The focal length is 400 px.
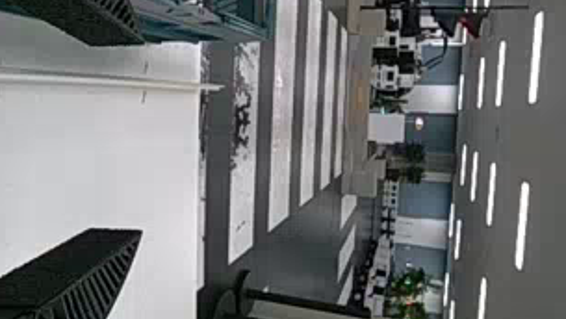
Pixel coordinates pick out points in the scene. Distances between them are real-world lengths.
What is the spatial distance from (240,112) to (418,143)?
11754 millimetres

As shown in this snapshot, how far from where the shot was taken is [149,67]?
524 mm

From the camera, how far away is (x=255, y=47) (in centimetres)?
275.2

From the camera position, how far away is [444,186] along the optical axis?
517.06 inches

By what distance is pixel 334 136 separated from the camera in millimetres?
5752

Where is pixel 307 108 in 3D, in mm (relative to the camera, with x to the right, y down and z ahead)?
(249, -534, 4159)

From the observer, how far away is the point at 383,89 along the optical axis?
31.429 ft

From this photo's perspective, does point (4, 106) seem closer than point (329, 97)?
Yes

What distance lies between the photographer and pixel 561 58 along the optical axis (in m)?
4.651

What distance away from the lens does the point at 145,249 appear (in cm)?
53.9

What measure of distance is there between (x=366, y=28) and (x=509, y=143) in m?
3.183

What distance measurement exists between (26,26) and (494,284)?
27.235 feet

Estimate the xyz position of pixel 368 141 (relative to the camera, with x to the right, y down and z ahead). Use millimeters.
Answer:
(1926, -409, 9112)

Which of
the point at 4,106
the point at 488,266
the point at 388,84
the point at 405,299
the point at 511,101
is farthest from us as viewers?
the point at 405,299

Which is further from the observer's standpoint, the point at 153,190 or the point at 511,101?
the point at 511,101

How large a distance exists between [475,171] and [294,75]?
793.2cm

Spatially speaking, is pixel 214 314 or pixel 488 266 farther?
pixel 488 266

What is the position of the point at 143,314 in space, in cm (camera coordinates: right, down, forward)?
(-18.5, 20.6, 54.4)

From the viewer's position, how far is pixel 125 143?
0.482 metres

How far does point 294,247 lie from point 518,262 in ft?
12.289

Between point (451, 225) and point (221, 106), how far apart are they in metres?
12.367

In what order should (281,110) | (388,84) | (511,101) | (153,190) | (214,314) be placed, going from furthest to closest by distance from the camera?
(388,84) > (511,101) > (281,110) > (214,314) > (153,190)

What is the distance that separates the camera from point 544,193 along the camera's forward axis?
4987mm
